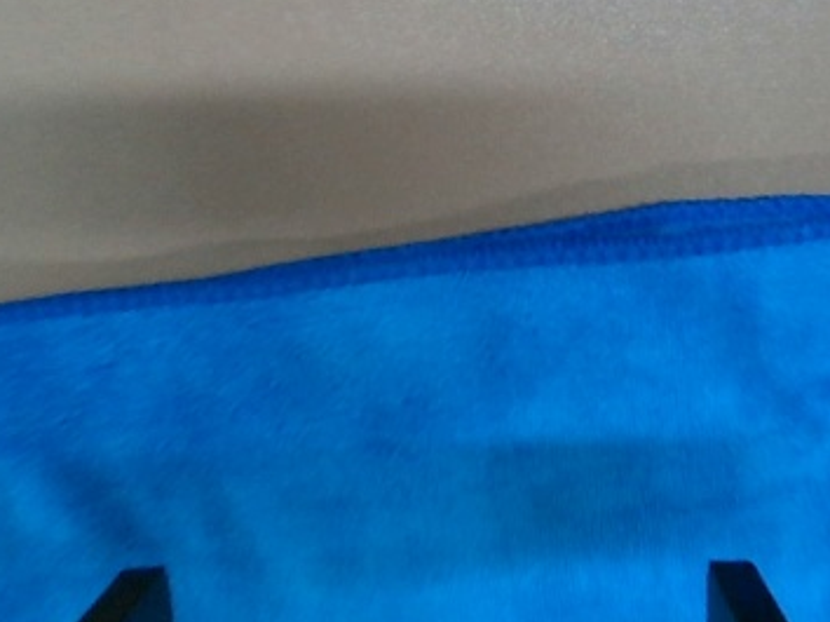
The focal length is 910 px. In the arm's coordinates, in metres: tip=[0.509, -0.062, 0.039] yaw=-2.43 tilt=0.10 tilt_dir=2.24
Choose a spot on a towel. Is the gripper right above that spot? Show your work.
Towel: at (434, 479)
Going straight down, the gripper lands at: (451, 477)
Gap right in the image ≈ -0.003 m
Gap up in the image ≈ -0.001 m
Image right, in the arm's axes = (cos(yaw), sin(yaw)) = (cos(-2.43), sin(-2.43)) = (-0.757, -0.653)
Image up, in the arm's axes = (-sin(yaw), cos(yaw)) = (0.653, -0.757)
Move = gap right * image right + gap up * image up = -0.003 * (-0.757, -0.653) + (-0.001) * (0.653, -0.757) = (0.002, 0.003) m
New position = tip + move = (0.509, -0.062) + (0.002, 0.003) = (0.511, -0.059) m
Length of the move = sqrt(0.002^2 + 0.003^2) = 0.004 m
Lined up (within 0.02 m)? 0.004 < 0.02, so yes
